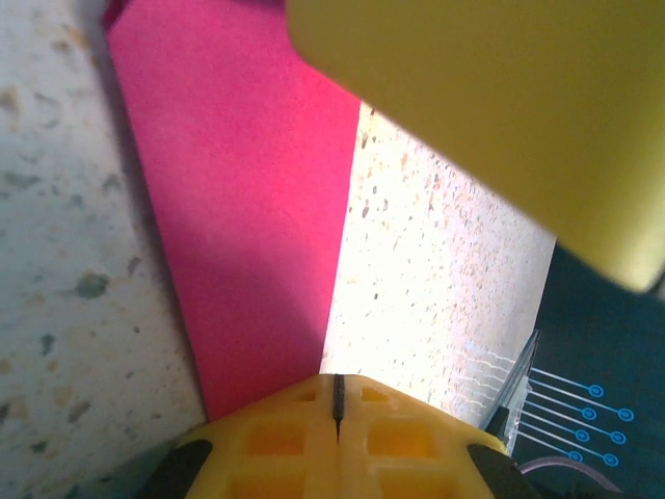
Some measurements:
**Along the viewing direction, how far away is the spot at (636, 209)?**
25 millimeters

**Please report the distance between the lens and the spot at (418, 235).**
128 millimeters

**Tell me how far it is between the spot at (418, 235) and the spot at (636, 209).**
103 millimeters

